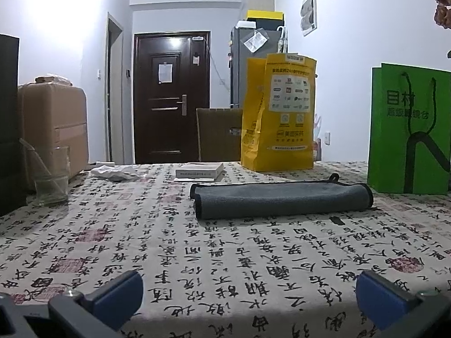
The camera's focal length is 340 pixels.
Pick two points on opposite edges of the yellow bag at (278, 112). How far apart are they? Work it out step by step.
True size ~ 19.0 cm
Edge pixels: (243, 112), (313, 113)
Size in pixels = sqrt((313 - 243)**2 + (113 - 112)**2) = 70 px
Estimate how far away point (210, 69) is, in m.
4.714
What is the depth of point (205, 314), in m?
0.255
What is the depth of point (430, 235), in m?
0.418
